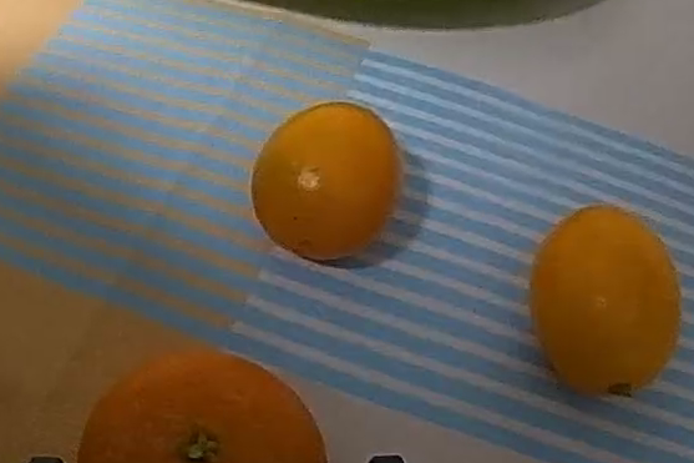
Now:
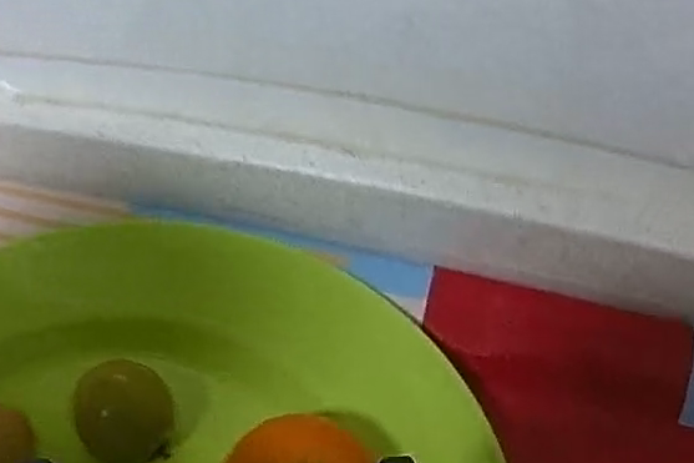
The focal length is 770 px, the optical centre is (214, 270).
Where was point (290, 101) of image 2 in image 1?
out of view
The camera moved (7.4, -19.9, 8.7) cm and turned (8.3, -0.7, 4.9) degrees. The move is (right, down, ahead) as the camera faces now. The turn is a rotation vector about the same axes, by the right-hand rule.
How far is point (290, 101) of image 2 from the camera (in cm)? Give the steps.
In image 1: out of view, so can't triangulate
Estimated depth: about 22.8 cm
